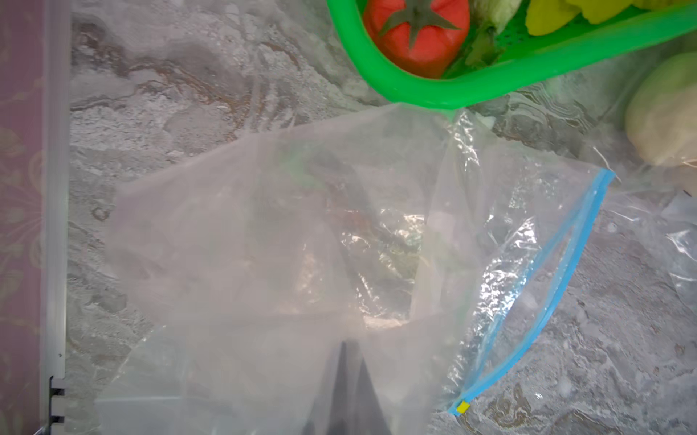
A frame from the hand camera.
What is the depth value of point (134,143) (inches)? Roughly 8.7 inches from the viewpoint.
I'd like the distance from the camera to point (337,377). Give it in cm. Depth: 7.5 centimeters.
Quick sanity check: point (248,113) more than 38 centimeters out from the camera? No
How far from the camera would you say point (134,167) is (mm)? Approximately 223 millimeters.
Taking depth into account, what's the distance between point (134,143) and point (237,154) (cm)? Straight line: 9.2 centimeters.
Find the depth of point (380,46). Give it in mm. It's roughly 169 millimeters from the lens.
